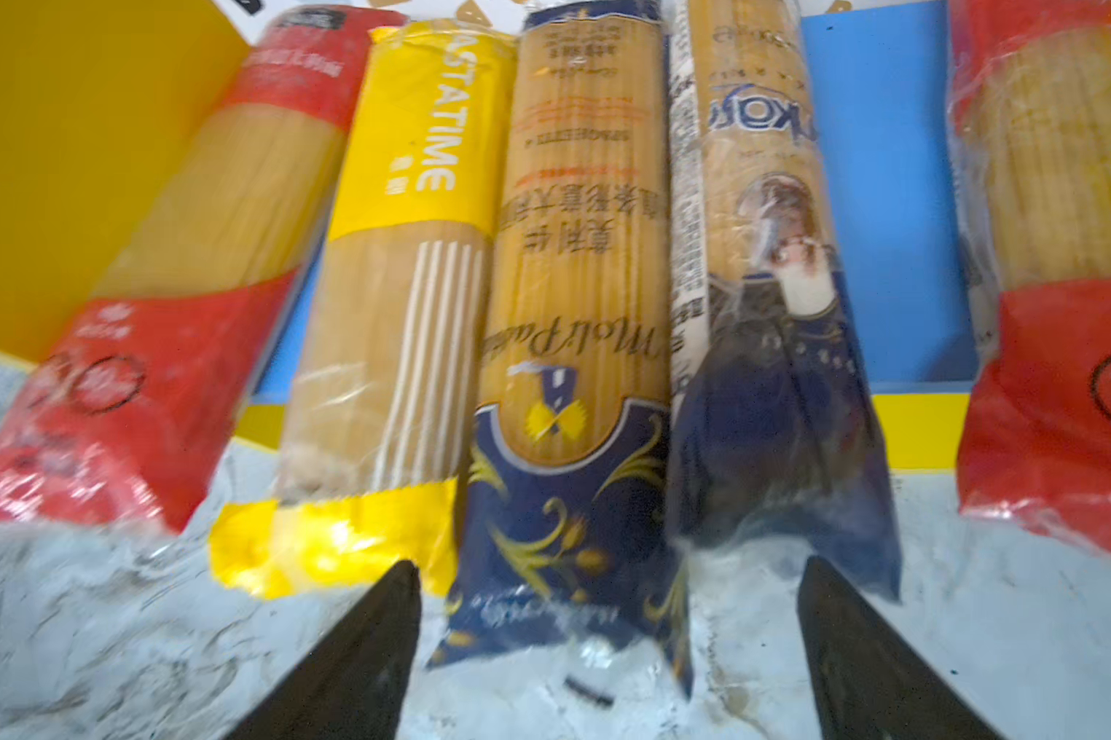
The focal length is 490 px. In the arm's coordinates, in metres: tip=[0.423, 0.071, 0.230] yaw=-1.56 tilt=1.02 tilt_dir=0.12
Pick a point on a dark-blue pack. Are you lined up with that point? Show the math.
Dark-blue pack: pixel (572, 325)
Where the gripper would land if lowered vertically: (631, 595)
Error right in the image ~ -0.017 m
Error up in the image ~ 0.074 m
Image right, in the arm's axes = (cos(yaw), sin(yaw)) = (cos(-1.56), sin(-1.56)) = (0.011, -1.000)
Image up, in the arm's axes = (-sin(yaw), cos(yaw)) = (1.000, 0.011)
Move = error right * image right + error up * image up = -0.017 * (0.011, -1.000) + 0.074 * (1.000, 0.011) = (0.074, 0.018) m
Goal = tip + move = (0.423, 0.071) + (0.074, 0.018) = (0.497, 0.089) m
Length of the move = sqrt(0.074**2 + 0.018**2) = 0.076 m
Lined up (within 0.02 m)? 0.076 >= 0.02, so no
